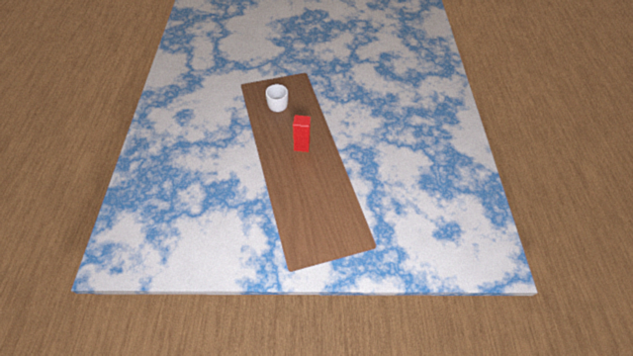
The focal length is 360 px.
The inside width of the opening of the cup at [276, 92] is 5 cm.
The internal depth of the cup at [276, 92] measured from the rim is 4 cm.
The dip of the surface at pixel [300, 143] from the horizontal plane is 90 deg.
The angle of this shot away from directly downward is 33 deg.
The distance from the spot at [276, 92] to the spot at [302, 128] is 21 cm.
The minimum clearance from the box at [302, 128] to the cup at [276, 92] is 11 cm.
